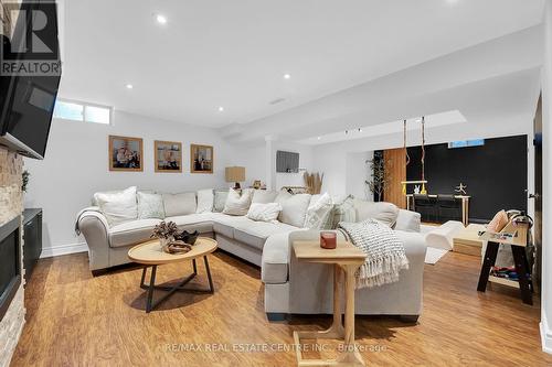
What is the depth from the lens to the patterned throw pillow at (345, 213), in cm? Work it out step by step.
Edges: (352, 195), (334, 228)
Actual size parallel to the image plane ≈ 37.6 cm
Apparent size = √((352 - 334)² + (228 - 195)²) = 38 px
Focal length ≈ 240 px
Depth = focal length · actual size / apparent size = 240 · 37.6 / 38 = 237.5 cm
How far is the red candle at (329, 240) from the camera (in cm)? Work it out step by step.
Edges: (328, 230), (328, 249)
Actual size parallel to the image plane ≈ 12.5 cm
Apparent size = 249 - 230 = 19 px
Depth = focal length · actual size / apparent size = 240 · 12.5 / 19 = 157.9 cm
